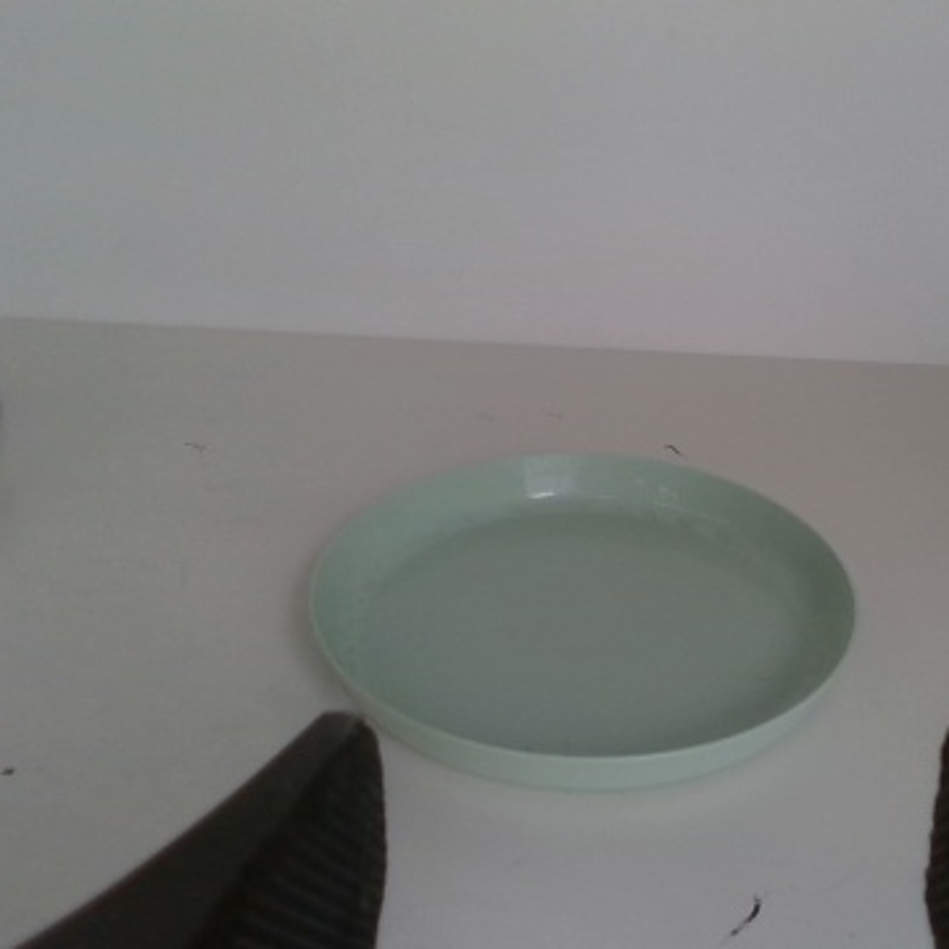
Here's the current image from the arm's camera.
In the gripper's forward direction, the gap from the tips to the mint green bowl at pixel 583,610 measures 0.284 m.
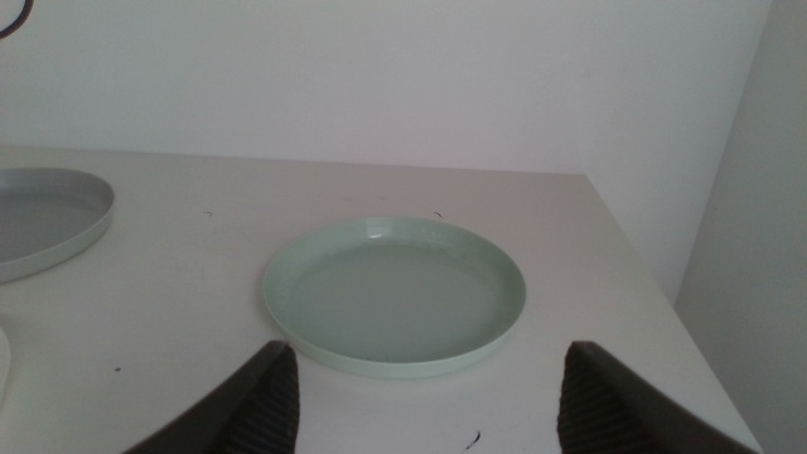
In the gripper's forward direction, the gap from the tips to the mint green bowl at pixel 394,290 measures 0.285 m.
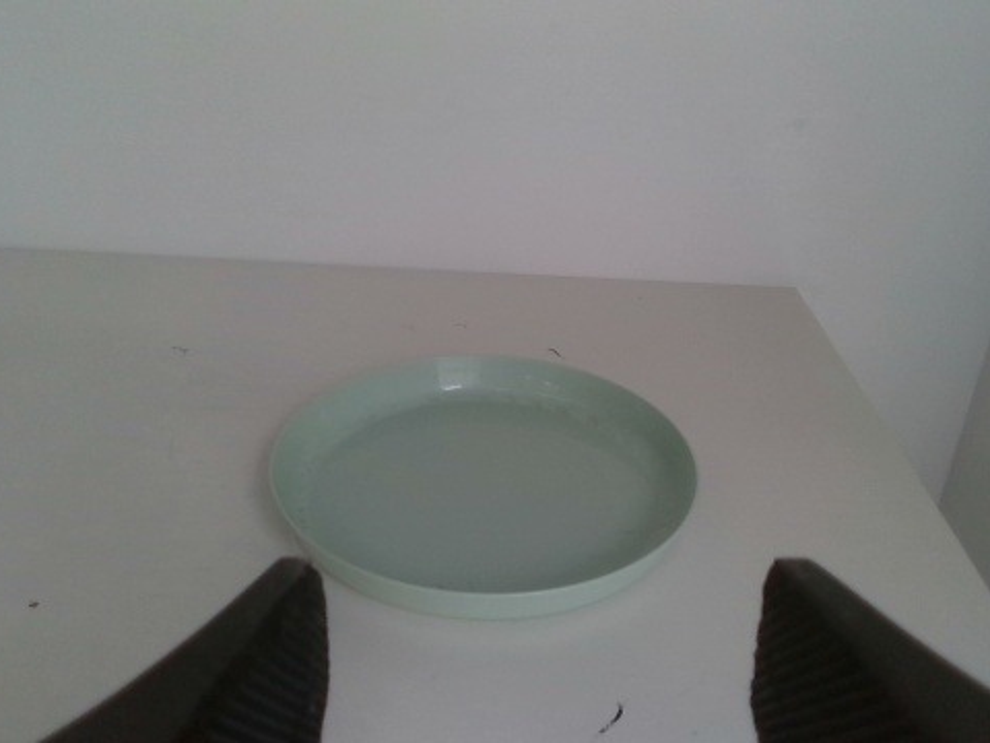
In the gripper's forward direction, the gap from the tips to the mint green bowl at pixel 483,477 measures 0.284 m.
